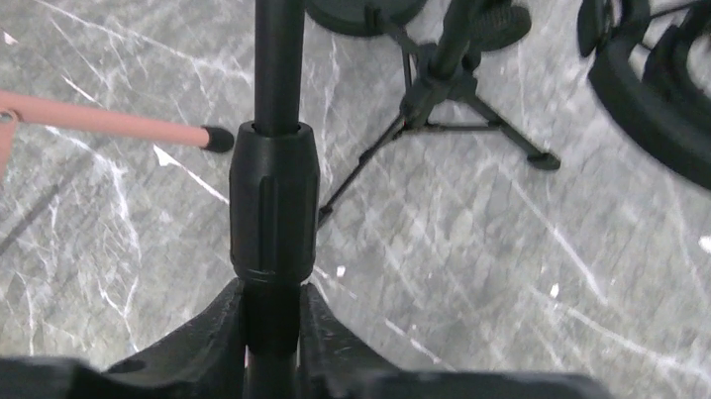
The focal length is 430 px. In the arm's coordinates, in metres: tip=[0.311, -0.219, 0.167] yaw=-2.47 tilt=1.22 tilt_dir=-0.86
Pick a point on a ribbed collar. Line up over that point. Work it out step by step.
Ribbed collar: pixel (274, 198)
Spot straight below the gripper: (276, 290)
Error right in the picture ≈ 0.005 m
Error up in the picture ≈ 0.016 m
Picture right, in the arm's axes = (cos(yaw), sin(yaw)) = (cos(-2.47), sin(-2.47)) = (-0.783, -0.622)
Picture up, in the arm's axes = (-sin(yaw), cos(yaw)) = (0.622, -0.783)
Move = error right × picture right + error up × picture up = 0.005 × (-0.783, -0.622) + 0.016 × (0.622, -0.783) = (0.006, -0.016) m
Target = tip + move = (0.311, -0.219) + (0.006, -0.016) = (0.317, -0.235) m
Length of the move = √(0.006² + (-0.016)²) = 0.017 m
Lined up before the move (within 0.02 m)? 0.017 < 0.02, so yes
